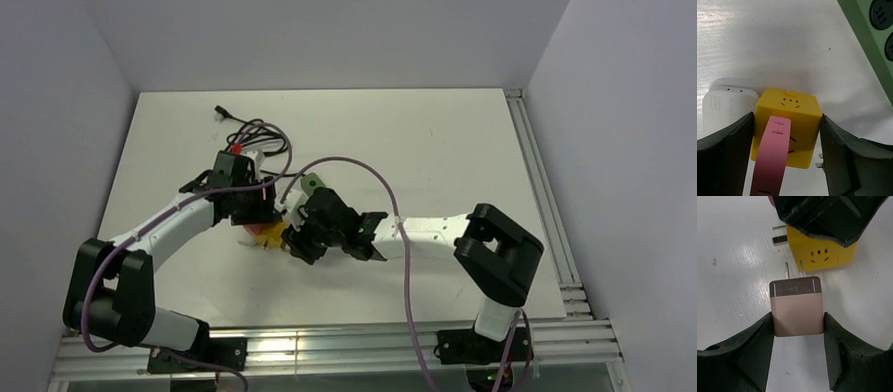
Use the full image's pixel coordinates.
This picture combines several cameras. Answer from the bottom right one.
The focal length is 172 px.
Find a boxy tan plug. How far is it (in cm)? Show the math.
Location: (796, 307)
Endpoints: (770, 300), (822, 296)
Apparent size = sqrt((822 - 770)^2 + (300 - 296)^2) = 52 px
Real size: about 4.0 cm
Distance from the camera = focal length * real size / apparent size = 172 * 4.0 / 52 = 13.2 cm
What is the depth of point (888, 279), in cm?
19.9
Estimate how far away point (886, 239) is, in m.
0.200
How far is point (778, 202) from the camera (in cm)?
7.2
